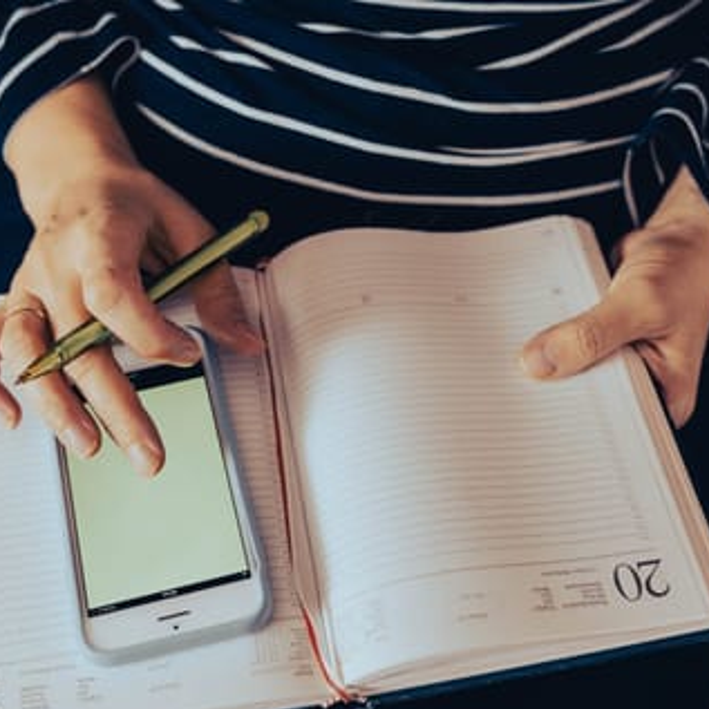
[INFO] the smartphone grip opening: 7.9 centimeters
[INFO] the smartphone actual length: 13.0 centimeters
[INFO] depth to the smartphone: 66.0 centimeters
